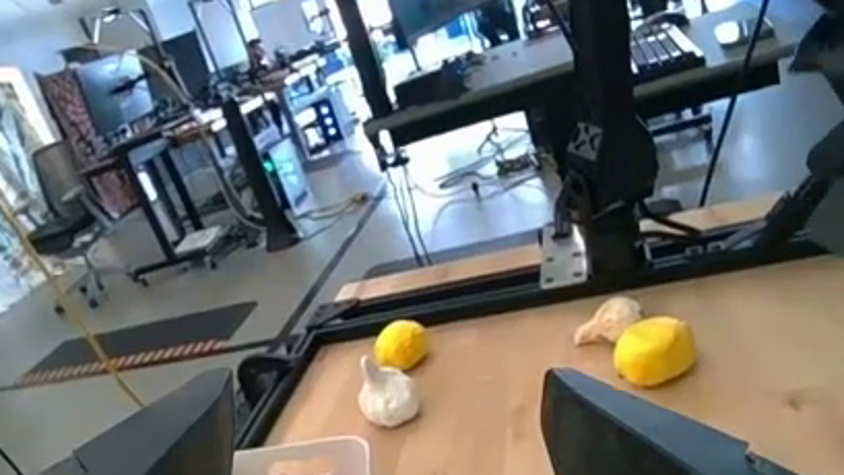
Q: Does the yellow lemon seen at <655, 345> fit in 29 millimeters of space side to side?
A: no
Q: What's the grasp width for the garlic bulb seen at <388, 393>, in mm? Reply in plain English.
A: The real-world width of the garlic bulb seen at <388, 393> is close to 53 millimeters.
Q: Range to the yellow lemon seen at <655, 345>, in mm? Reply in plain English.
A: The yellow lemon seen at <655, 345> sits 537 millimeters from the camera.
Q: For the garlic bulb seen at <388, 393> and the white basket, which is farther from the camera? Reply in plain English.
A: As for the garlic bulb seen at <388, 393> and the white basket, the farther away is the garlic bulb.
